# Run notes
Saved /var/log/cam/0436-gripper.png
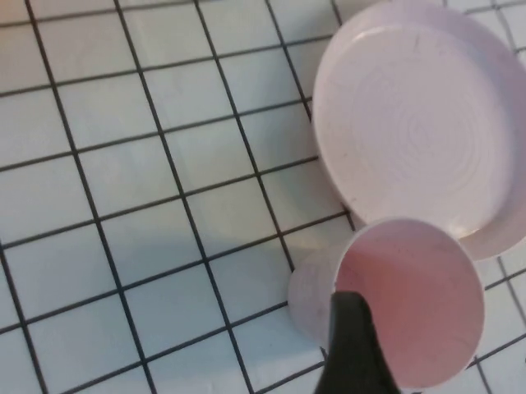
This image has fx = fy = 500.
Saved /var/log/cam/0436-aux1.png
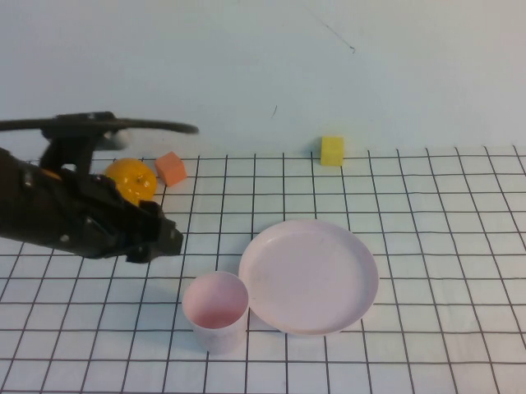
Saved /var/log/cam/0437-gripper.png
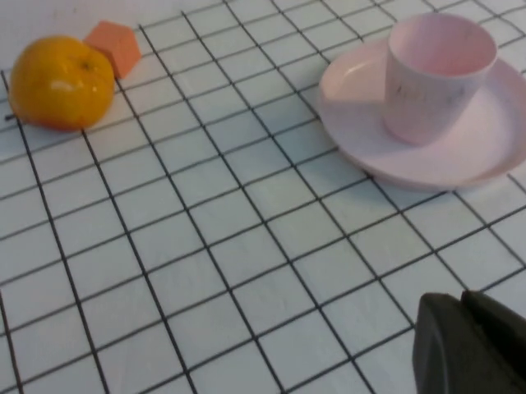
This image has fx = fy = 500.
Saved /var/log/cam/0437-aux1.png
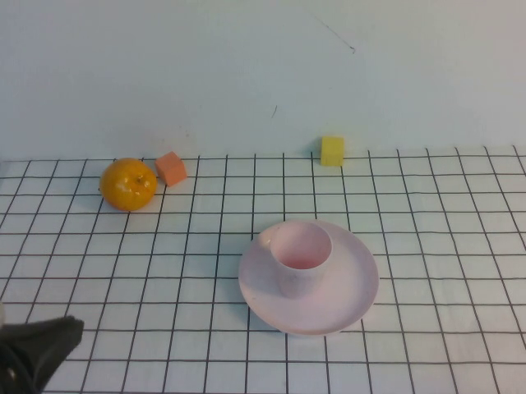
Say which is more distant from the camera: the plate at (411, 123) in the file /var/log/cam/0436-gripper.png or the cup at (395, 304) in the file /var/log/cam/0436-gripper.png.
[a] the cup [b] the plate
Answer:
b
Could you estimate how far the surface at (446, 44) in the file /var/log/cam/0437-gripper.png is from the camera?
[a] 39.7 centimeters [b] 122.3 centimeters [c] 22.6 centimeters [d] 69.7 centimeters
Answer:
a
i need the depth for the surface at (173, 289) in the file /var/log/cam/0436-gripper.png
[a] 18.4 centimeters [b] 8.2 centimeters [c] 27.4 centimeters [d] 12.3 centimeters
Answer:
c
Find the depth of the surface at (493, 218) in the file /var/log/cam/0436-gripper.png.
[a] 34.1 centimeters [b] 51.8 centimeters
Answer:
a
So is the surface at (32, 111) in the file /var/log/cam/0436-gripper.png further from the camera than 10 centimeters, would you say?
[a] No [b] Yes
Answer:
b
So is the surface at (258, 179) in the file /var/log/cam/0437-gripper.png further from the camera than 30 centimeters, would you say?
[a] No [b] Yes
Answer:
b
